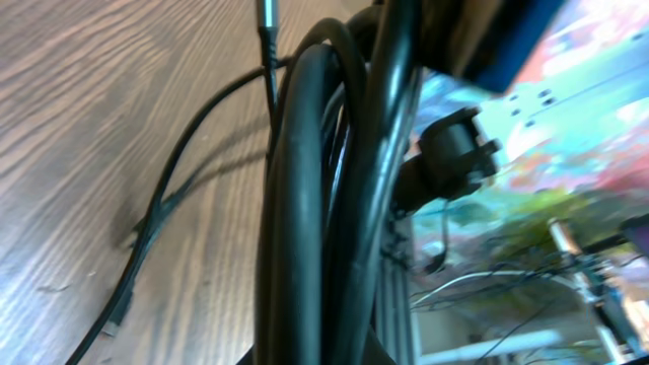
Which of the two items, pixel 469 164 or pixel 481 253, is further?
pixel 481 253

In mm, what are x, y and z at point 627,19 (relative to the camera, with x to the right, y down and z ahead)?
(692, -375, 752)

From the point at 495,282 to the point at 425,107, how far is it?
0.870 m

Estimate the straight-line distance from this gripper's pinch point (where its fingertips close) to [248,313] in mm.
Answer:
200

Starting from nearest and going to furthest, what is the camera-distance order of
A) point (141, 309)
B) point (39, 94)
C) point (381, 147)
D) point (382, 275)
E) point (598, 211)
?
point (381, 147), point (141, 309), point (39, 94), point (382, 275), point (598, 211)

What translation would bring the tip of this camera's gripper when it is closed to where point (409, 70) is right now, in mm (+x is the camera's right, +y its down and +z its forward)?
(18, -57, -27)

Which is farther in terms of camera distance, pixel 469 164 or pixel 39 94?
pixel 469 164

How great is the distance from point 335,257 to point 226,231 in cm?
24.6

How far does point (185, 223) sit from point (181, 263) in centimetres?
3.4

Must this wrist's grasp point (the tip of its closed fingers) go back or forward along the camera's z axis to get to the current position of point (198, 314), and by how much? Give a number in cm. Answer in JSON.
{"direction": "forward", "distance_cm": 14.9}

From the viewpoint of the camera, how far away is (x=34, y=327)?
0.601 feet

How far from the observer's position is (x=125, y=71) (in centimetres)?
30.1

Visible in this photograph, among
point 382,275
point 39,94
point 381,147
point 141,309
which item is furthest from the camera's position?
point 382,275

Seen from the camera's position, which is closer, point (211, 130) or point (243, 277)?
point (243, 277)

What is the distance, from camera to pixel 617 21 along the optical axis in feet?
2.479

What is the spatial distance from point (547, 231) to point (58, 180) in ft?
5.297

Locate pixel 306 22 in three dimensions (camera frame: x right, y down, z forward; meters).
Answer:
(-0.035, -0.299, 0.613)

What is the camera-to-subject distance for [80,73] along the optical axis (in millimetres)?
271

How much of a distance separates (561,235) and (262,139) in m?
1.371

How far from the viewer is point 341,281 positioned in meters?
0.065

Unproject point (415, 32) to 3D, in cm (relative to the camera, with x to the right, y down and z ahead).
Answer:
(1.9, -3.2, 6.9)

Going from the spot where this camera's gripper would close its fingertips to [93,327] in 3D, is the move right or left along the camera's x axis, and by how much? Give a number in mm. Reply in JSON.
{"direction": "left", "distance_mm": 141}

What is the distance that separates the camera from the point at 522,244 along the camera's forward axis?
59.19 inches

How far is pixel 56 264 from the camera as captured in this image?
0.202 m

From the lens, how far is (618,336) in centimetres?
100.4

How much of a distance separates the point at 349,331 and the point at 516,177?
1.374 m

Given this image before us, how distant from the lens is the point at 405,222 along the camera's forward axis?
438 mm
